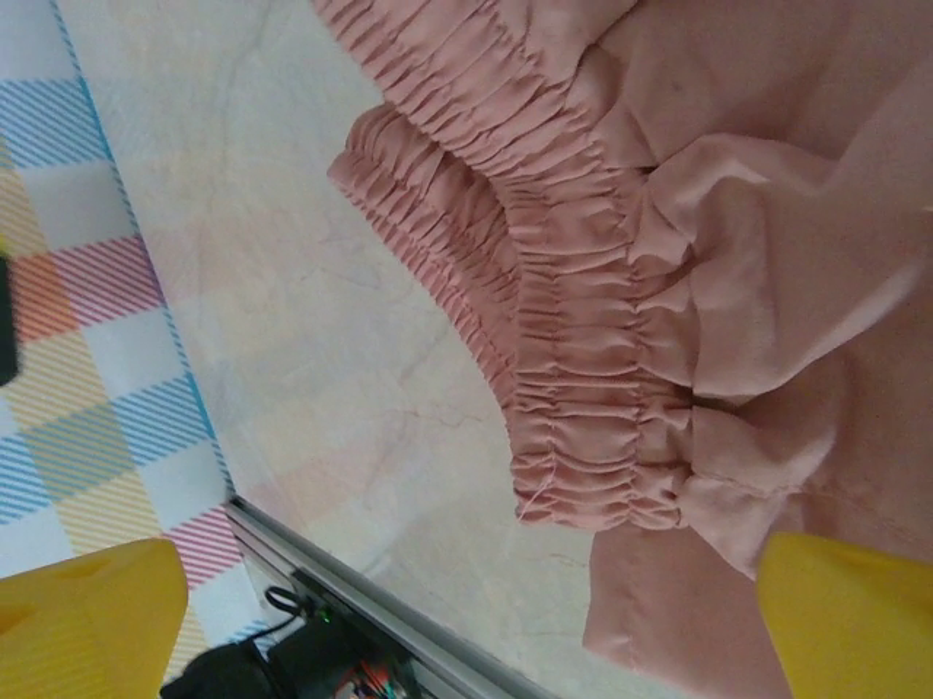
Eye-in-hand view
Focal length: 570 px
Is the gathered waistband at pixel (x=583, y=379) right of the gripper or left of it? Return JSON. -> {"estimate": "right"}
